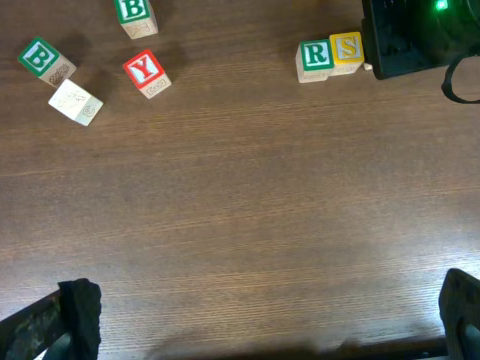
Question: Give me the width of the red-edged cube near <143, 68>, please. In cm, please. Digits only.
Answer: 3.0

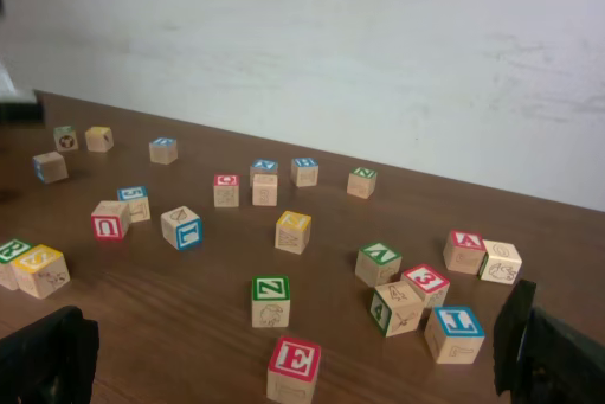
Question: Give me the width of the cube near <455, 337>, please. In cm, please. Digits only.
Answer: 4.2

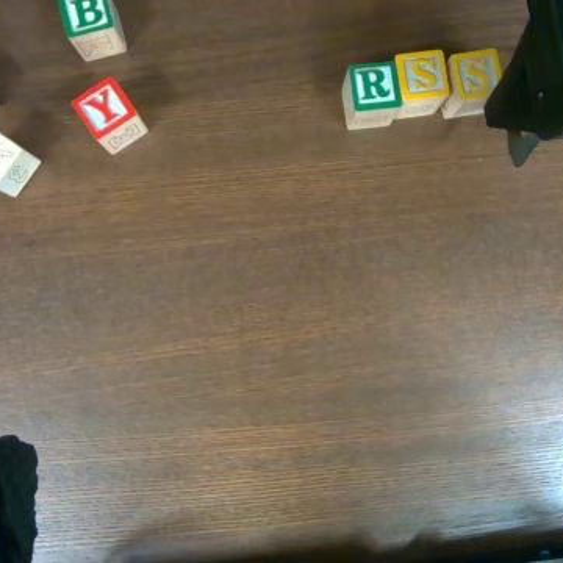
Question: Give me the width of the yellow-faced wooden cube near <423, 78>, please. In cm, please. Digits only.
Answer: 2.9

